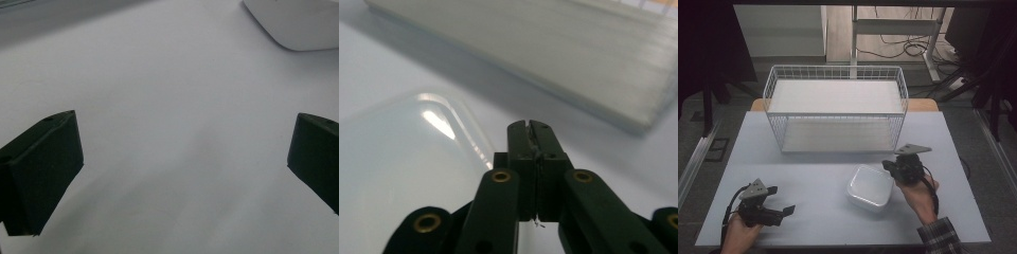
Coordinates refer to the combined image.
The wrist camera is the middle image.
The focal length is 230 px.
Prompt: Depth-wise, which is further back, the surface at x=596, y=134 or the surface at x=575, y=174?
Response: The surface at x=596, y=134

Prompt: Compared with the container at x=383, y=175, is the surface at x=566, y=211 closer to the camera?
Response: Yep

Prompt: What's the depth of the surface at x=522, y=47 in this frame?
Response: About 24.2 centimetres

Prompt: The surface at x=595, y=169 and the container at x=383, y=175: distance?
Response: About 17.4 centimetres

